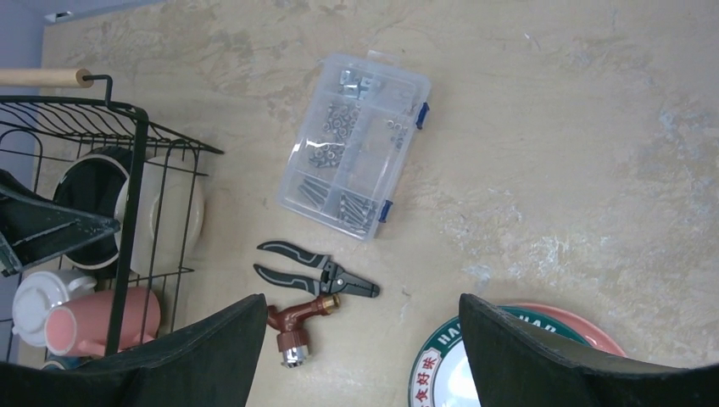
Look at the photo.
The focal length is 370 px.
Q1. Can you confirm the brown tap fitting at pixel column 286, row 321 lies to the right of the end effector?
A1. No

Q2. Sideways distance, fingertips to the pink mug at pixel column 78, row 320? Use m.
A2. 0.333 meters to the left

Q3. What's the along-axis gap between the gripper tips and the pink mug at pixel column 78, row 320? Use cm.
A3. 14.9 centimeters

